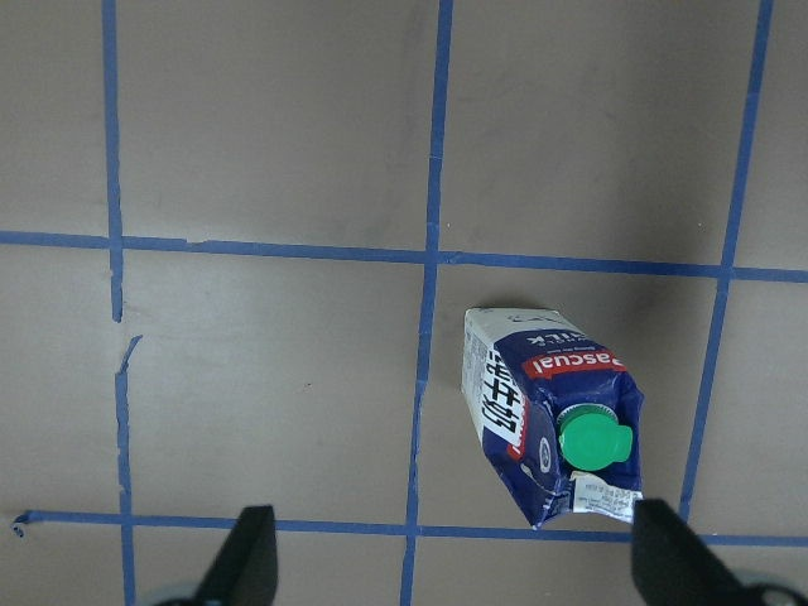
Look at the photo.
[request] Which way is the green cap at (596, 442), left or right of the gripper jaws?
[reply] Right
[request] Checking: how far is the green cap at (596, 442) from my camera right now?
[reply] 29.2cm
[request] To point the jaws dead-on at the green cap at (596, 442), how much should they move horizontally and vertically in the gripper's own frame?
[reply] Right: 8.2cm / down: 2.6cm
